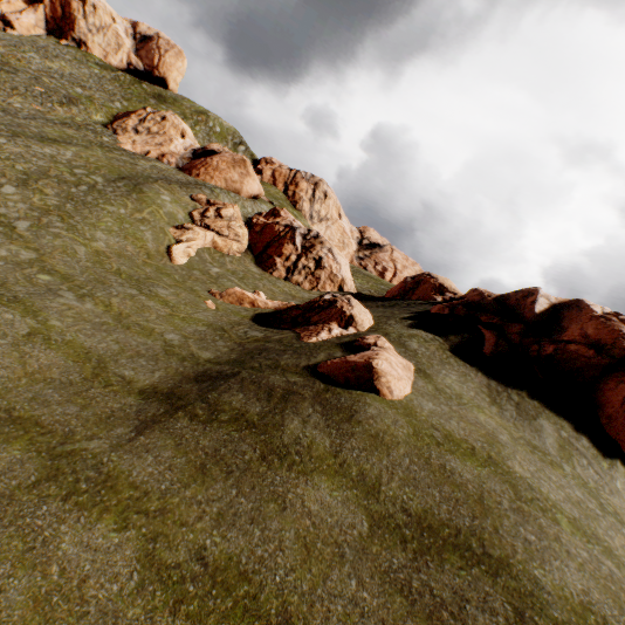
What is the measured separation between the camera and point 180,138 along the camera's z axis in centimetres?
4774

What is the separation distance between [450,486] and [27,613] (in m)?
8.96

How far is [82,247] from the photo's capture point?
20.6m

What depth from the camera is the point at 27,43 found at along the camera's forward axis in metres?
55.0

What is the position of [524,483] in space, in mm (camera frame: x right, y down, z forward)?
(6165, 4927, 11203)

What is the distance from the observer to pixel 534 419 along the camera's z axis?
15.3 meters

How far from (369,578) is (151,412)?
6.69 m

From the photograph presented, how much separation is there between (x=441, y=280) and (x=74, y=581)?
28954 mm

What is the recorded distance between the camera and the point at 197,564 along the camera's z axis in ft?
23.9

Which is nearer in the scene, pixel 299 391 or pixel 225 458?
pixel 225 458

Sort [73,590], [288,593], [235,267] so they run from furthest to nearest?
[235,267], [288,593], [73,590]

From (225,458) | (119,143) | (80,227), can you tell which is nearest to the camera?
(225,458)

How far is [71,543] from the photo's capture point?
694 cm

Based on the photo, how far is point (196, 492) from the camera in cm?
841

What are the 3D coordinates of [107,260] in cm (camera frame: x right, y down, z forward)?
(-1158, -300, 2099)

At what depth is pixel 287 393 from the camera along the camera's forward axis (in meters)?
12.0

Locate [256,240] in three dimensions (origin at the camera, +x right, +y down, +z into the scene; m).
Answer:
(-5.39, -7.10, 36.05)

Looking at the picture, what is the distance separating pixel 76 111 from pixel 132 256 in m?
35.4

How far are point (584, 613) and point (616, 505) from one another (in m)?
7.19

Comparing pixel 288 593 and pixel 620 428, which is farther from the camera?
pixel 620 428

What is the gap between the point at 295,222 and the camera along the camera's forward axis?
37727mm

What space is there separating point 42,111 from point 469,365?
49.2m
